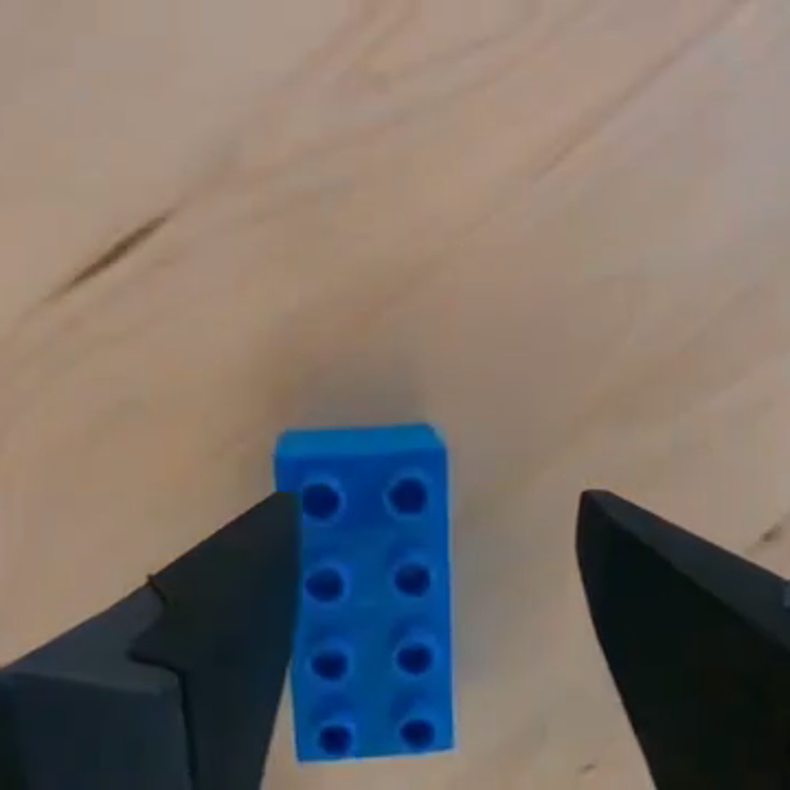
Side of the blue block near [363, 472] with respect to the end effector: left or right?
left
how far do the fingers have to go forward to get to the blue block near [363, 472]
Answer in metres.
0.019 m
